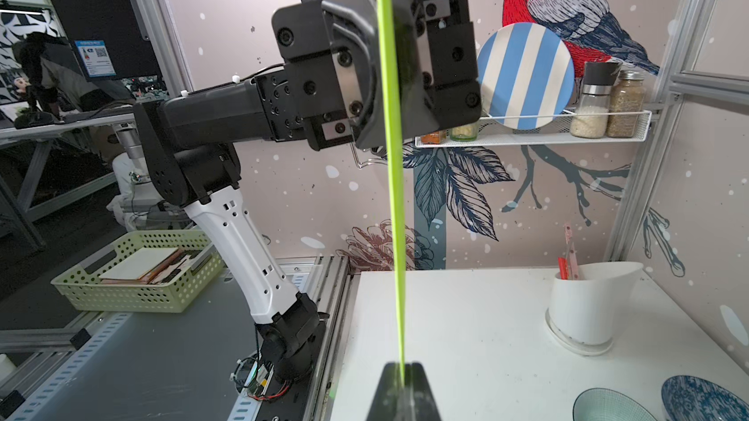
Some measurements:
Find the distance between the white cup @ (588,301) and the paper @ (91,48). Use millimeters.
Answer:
1070mm
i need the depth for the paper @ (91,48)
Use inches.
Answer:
24.7in
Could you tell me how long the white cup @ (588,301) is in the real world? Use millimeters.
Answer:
162mm
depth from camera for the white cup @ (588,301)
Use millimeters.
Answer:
502mm
